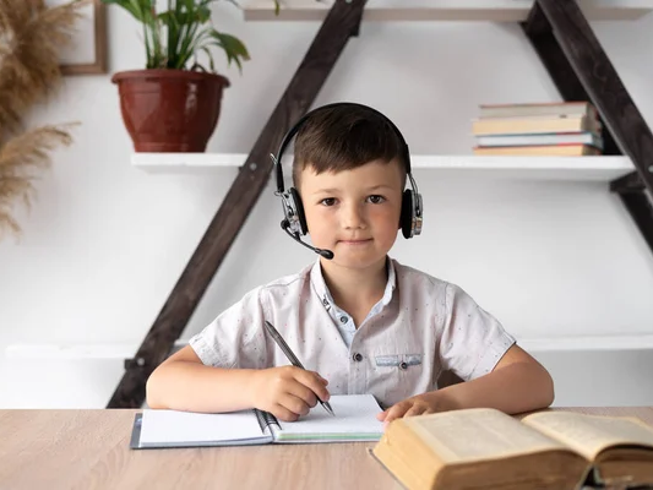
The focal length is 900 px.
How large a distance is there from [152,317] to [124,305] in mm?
85

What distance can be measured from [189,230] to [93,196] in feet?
0.92

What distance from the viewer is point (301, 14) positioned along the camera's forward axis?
2300 mm

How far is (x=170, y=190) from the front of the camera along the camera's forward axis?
2462 millimetres

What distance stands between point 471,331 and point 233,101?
4.06 ft

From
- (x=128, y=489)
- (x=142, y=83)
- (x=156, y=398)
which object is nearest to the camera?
(x=128, y=489)

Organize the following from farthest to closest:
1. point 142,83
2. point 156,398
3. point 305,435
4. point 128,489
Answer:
point 142,83, point 156,398, point 305,435, point 128,489

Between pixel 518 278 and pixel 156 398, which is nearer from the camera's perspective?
pixel 156 398

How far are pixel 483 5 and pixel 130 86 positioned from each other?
91cm

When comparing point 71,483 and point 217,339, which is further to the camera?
point 217,339

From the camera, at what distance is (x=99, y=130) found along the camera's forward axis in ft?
8.06

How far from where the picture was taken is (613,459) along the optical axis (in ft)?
2.49

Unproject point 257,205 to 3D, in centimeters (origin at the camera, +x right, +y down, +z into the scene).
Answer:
(-19, -11, 245)

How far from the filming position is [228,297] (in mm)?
2466

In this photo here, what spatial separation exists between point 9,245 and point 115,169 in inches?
14.3

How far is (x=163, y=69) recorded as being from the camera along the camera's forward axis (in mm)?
2173

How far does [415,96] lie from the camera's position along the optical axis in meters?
2.47

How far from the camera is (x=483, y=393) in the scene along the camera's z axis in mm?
1207

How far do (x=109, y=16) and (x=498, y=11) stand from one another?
104 centimetres

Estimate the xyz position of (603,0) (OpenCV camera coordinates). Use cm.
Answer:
(73, -64, 236)

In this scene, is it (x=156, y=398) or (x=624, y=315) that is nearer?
(x=156, y=398)

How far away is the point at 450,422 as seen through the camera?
2.89 ft

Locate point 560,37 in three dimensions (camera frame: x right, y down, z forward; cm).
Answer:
(56, -50, 217)
